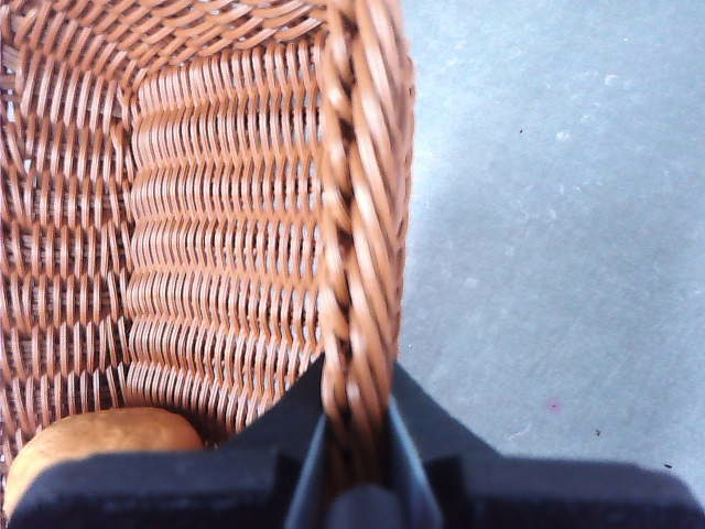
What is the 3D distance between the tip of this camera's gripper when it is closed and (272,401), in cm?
6.3

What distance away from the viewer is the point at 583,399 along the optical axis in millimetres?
407

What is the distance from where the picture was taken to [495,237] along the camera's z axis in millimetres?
472

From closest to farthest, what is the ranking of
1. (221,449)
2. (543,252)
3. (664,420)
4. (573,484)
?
(573,484) < (221,449) < (664,420) < (543,252)

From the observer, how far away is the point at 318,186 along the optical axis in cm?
16.6

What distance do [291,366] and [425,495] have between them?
0.111 m

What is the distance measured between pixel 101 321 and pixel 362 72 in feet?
0.630

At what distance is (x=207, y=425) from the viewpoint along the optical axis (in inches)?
7.85

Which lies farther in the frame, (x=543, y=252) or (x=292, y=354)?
(x=543, y=252)

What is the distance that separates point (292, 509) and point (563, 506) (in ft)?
0.119

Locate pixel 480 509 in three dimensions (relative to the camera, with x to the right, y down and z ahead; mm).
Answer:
(13, 26, 53)

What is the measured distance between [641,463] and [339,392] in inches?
15.32

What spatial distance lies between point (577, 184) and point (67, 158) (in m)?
0.424

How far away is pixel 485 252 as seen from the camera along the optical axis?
1.536 ft

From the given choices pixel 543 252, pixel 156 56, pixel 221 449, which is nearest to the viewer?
pixel 221 449

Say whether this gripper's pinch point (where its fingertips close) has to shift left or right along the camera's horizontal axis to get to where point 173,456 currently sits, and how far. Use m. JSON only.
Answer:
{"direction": "left", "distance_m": 0.022}

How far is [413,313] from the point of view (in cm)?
46.1

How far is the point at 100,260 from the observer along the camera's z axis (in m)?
0.225

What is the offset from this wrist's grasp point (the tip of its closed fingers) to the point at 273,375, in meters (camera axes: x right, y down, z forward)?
(-0.032, 0.016, 0.049)

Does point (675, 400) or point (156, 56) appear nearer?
point (156, 56)

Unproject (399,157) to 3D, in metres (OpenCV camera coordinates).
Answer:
(0.007, -0.018, 0.085)

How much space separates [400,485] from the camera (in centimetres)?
8.8

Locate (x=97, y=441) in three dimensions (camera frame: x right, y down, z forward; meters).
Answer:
(-0.089, 0.060, 0.168)

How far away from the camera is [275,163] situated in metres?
0.189

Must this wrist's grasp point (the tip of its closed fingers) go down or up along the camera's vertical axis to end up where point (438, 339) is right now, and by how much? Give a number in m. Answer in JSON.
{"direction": "down", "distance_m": 0.044}

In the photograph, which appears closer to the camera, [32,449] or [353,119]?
[353,119]

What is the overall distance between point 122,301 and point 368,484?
0.597ft
